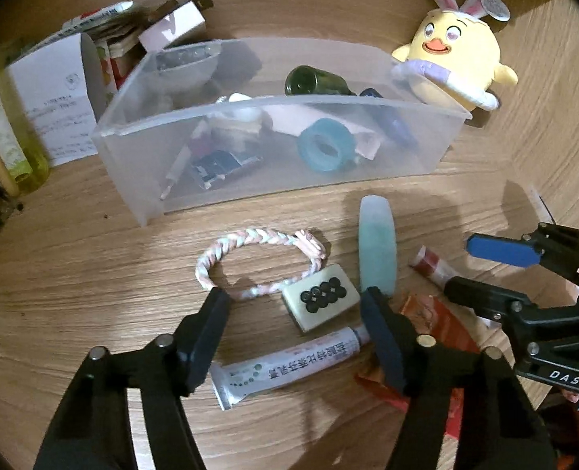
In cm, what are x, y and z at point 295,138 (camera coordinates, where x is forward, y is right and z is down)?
(13.3, 0.4, -5.5)

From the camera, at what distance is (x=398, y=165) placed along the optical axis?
182 millimetres

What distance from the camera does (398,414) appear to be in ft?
0.320

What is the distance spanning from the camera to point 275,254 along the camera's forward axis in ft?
0.486

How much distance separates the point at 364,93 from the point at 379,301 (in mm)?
232

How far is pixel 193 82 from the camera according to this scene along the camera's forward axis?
8.31 inches

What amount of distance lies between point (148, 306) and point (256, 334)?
0.211 feet

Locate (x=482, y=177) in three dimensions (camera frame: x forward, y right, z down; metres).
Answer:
(0.218, 0.224, -0.065)

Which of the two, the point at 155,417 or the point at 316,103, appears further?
the point at 316,103

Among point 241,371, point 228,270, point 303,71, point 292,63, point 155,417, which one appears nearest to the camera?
point 155,417

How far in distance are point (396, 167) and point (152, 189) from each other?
18.0cm

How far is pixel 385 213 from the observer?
0.509ft

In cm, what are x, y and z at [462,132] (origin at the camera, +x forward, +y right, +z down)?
(27.3, 25.3, -14.8)

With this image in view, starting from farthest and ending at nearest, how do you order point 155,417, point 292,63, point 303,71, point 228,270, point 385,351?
point 292,63
point 303,71
point 228,270
point 385,351
point 155,417

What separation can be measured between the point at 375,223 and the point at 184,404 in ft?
0.500

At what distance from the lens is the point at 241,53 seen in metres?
0.199

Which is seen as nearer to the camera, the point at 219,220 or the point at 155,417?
the point at 155,417

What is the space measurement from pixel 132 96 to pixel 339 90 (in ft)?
0.553

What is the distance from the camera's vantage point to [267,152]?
0.137 meters

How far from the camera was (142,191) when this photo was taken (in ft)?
0.422

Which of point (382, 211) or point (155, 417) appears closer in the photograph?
point (155, 417)

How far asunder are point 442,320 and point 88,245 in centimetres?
23.0

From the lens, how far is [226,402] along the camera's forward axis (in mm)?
92
